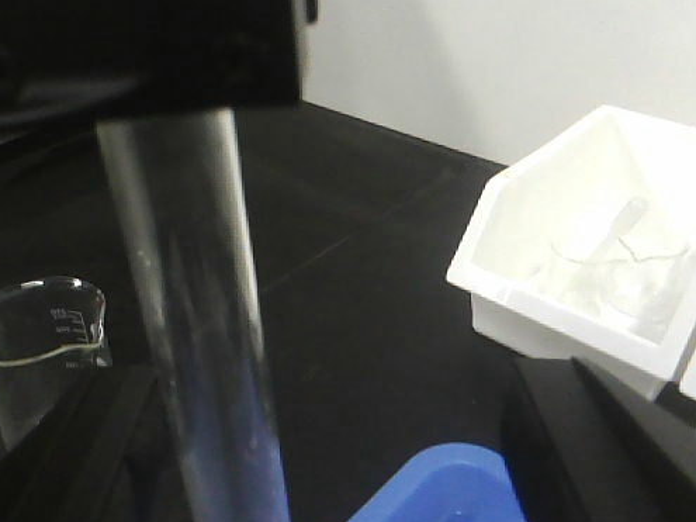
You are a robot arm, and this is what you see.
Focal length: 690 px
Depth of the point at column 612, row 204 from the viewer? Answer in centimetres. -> Maybe 60.7 cm.
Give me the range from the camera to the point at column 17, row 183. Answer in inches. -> 30.7 in.
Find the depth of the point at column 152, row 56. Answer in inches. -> Around 2.5 in.
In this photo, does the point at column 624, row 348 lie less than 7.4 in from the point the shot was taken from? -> No
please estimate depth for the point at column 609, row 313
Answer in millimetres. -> Somewhere near 546 mm.
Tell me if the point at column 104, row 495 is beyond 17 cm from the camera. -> No
